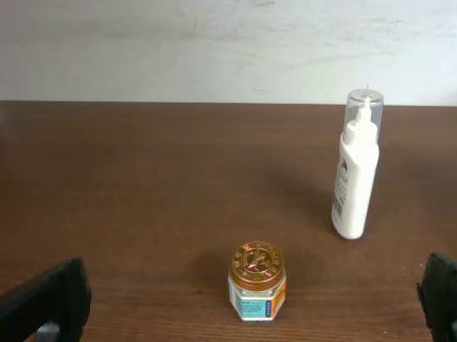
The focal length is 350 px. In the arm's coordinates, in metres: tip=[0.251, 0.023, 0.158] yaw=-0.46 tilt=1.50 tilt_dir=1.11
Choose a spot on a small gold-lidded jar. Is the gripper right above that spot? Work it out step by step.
Small gold-lidded jar: at (256, 268)
Spot straight below the gripper: below the picture
Gap right in the picture ≈ -0.003 m
Gap up in the picture ≈ 0.111 m
Picture right, in the arm's axes = (cos(yaw), sin(yaw)) = (cos(-0.46), sin(-0.46)) = (0.896, -0.444)
Picture up, in the arm's axes = (-sin(yaw), cos(yaw)) = (0.444, 0.896)
Move = gap right · picture right + gap up · picture up = -0.003 · (0.896, -0.444) + 0.111 · (0.444, 0.896) = (0.047, 0.101) m
Goal = tip + move = (0.251, 0.023) + (0.047, 0.101) = (0.298, 0.124) m
Length of the move = √(0.047² + 0.101²) = 0.111 m
Lined up (within 0.02 m)? 0.111 ≥ 0.02, so no
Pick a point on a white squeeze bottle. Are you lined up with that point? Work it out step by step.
White squeeze bottle: at (359, 153)
Spot straight below the gripper: below the picture
Gap right in the picture ≈ 0.086 m
Gap up in the picture ≈ 0.191 m
Picture right, in the arm's axes = (cos(yaw), sin(yaw)) = (cos(-0.46), sin(-0.46)) = (0.896, -0.444)
Picture up, in the arm's axes = (-sin(yaw), cos(yaw)) = (0.444, 0.896)
Move = gap right · picture right + gap up · picture up = 0.086 · (0.896, -0.444) + 0.191 · (0.444, 0.896) = (0.162, 0.133) m
Goal = tip + move = (0.251, 0.023) + (0.162, 0.133) = (0.413, 0.156) m
Length of the move = √(0.162² + 0.133²) = 0.210 m
Lined up (within 0.02 m)? 0.210 ≥ 0.02, so no
